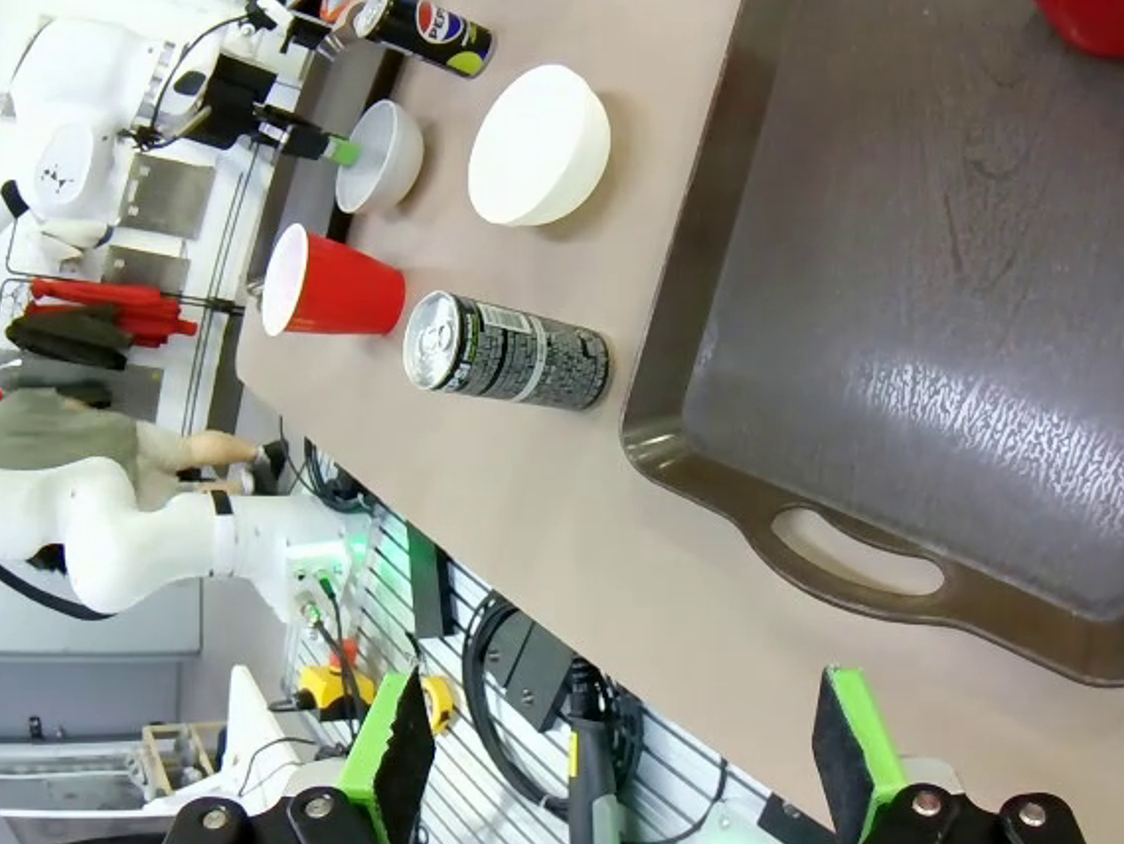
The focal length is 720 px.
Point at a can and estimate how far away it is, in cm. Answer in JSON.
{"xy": [469, 346], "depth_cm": 35.1}
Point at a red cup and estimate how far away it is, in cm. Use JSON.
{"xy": [322, 287], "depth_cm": 54.5}
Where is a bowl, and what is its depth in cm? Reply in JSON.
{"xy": [544, 143], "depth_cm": 41.5}
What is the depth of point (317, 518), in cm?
92.1
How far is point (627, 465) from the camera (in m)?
0.41
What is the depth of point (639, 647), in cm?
40.0
